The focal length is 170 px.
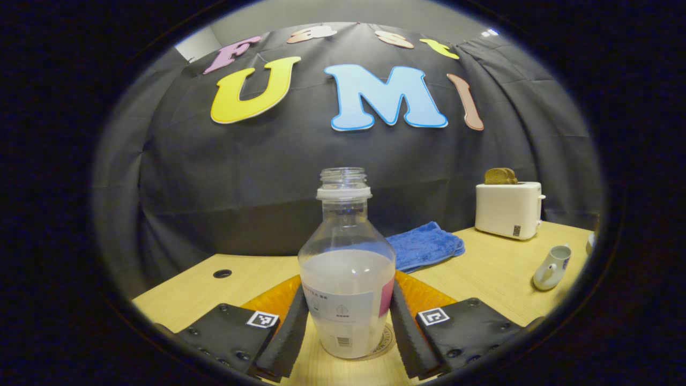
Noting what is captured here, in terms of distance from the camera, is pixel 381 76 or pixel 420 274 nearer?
pixel 420 274

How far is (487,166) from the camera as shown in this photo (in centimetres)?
46.4

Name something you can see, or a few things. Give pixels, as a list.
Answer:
- teapot [552,266]
- water bottle [346,268]
- bench [498,268]
- coaster [385,343]

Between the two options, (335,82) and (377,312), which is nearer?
(377,312)

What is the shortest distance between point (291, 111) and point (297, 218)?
0.322 metres

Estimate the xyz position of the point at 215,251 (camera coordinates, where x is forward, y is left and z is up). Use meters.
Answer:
(0.423, 0.415, -0.200)

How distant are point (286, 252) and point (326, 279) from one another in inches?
15.92

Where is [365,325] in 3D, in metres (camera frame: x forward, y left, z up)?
(0.084, -0.016, -0.099)

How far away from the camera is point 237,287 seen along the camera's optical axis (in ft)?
0.858

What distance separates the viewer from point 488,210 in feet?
1.270

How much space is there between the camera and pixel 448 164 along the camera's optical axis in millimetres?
441

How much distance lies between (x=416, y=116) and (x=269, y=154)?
0.429 m

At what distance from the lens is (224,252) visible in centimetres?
42.8

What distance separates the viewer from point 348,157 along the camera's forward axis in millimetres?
416

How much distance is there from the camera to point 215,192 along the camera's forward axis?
0.391 meters

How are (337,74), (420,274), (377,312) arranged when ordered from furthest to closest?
(337,74) > (420,274) > (377,312)

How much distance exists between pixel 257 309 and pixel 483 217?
0.602 meters

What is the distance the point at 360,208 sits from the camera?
0.336 feet
